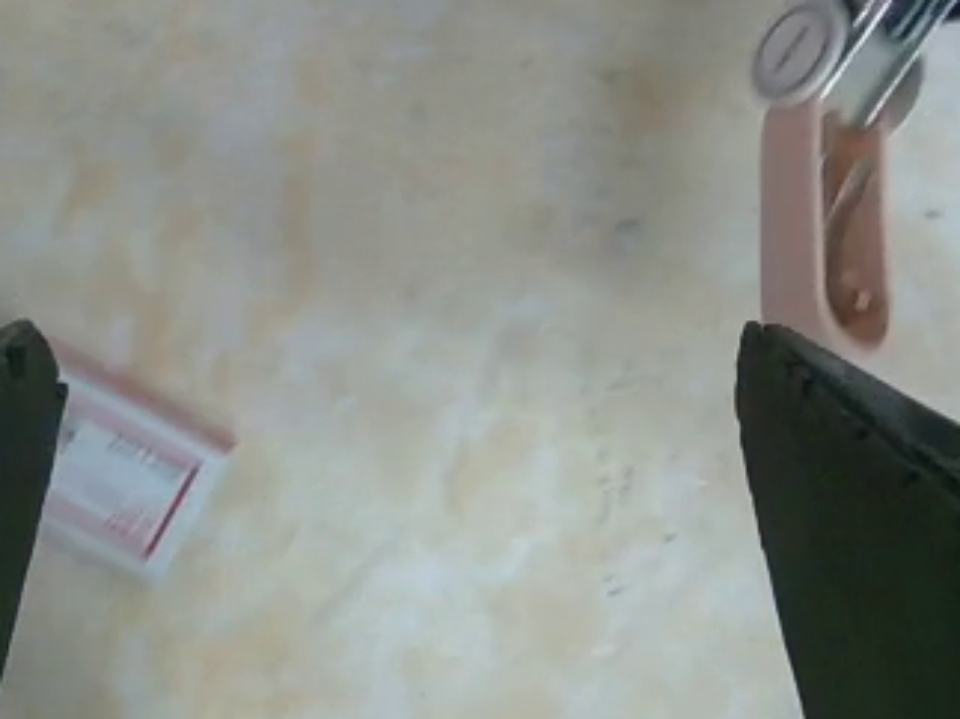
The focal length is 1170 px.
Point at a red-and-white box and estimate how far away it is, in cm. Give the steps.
Position in the image: (135, 459)
Opposite edges: (70, 545), (147, 391)
Apparent size = √((147 - 70)² + (545 - 391)²) = 172 px
Physical size ≈ 4.3 cm
Distance = focal length · physical size / apparent size = 1170 · 4.3 / 172 = 29.2 cm
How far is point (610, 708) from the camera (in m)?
0.315
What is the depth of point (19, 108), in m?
0.305
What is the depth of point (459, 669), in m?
0.311
